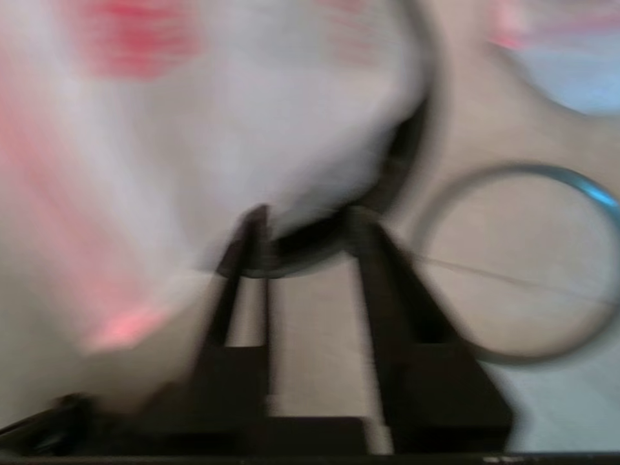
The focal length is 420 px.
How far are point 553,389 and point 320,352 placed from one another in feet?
0.979

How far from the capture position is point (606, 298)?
0.523 metres

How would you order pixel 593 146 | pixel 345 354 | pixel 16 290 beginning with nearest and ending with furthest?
pixel 593 146, pixel 345 354, pixel 16 290

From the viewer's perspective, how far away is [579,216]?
1.690ft

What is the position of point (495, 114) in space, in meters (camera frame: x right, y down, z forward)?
(0.220, -0.141, 0.514)

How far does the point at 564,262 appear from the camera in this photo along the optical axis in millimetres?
525

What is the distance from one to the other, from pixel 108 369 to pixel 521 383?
0.606 metres

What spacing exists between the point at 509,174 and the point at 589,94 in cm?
11.5

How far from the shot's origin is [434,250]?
54.7cm

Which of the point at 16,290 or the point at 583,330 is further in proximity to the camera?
the point at 16,290

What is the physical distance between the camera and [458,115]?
0.521m

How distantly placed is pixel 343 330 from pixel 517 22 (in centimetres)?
42.0

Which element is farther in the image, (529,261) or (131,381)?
(131,381)

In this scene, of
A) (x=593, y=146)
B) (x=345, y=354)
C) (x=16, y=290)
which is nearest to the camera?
(x=593, y=146)

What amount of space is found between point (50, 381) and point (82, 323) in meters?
0.135

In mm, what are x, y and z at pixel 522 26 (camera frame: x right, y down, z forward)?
(225, -220, 459)

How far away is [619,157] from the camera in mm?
500

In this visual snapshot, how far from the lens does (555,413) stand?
21.74 inches

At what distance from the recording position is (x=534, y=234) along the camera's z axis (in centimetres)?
52.6

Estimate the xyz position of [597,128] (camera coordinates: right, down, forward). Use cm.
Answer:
(32.8, -11.9, 50.0)

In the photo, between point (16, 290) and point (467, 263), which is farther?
point (16, 290)

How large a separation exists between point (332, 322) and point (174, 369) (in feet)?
0.854

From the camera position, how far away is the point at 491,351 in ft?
1.825
